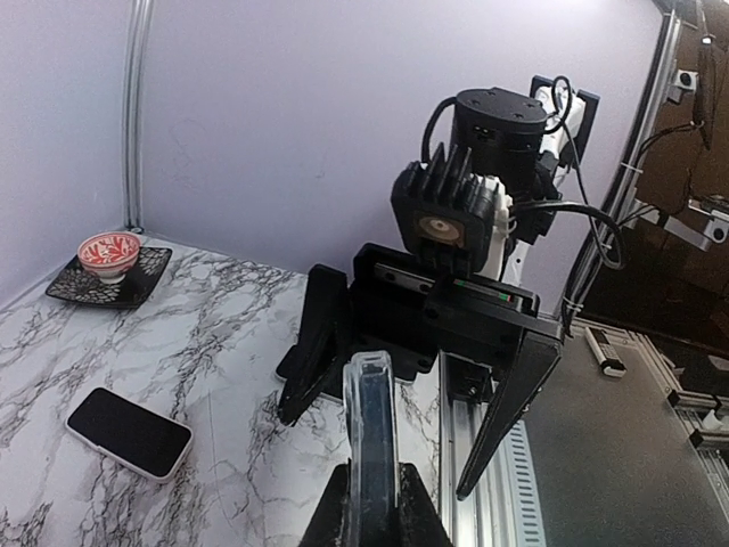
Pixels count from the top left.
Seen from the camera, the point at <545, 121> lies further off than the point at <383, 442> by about 11 cm.
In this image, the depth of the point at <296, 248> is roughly 80 cm.
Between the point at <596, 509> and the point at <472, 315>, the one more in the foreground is the point at <472, 315>.
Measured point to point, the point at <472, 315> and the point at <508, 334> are 2 cm apart.
